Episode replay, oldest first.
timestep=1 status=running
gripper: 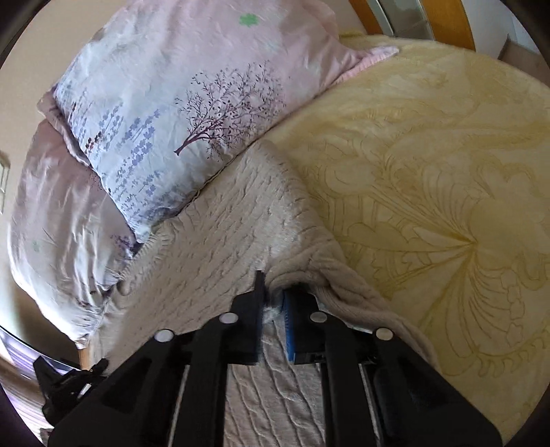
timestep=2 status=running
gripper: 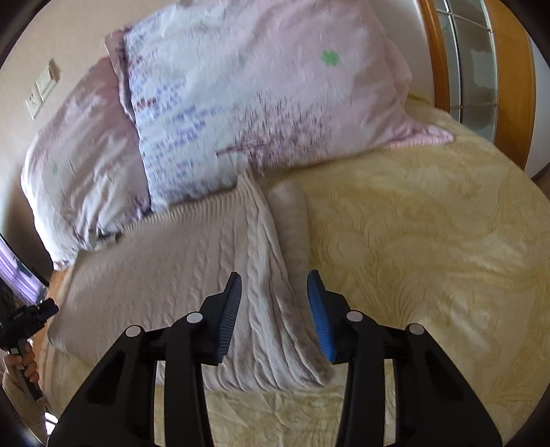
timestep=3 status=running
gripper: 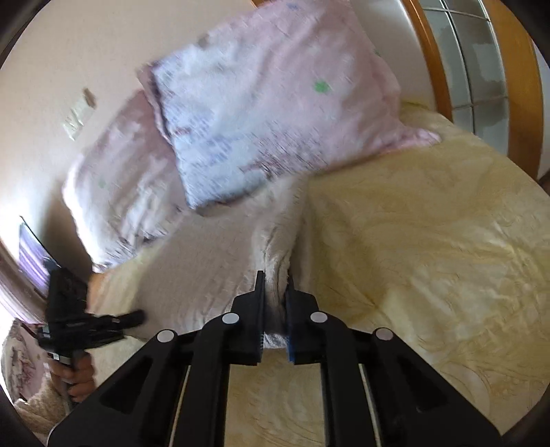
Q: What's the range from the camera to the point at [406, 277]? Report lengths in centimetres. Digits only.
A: 14.9
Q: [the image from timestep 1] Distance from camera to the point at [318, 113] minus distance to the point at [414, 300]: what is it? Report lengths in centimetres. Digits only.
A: 12.0
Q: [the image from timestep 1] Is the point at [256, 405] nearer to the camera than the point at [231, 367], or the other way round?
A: point at [256, 405]
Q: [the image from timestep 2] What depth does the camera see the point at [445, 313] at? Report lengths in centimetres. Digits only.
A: 9.9
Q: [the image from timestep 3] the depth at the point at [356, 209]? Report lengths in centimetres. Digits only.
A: 23.5
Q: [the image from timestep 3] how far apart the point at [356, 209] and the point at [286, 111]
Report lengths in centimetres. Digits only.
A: 17.1
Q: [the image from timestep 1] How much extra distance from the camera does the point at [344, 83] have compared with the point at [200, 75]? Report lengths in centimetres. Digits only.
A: 3.9
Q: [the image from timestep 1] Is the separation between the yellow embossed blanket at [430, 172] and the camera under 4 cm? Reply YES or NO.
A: NO
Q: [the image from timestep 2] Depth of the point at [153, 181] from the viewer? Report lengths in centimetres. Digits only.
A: 26.4
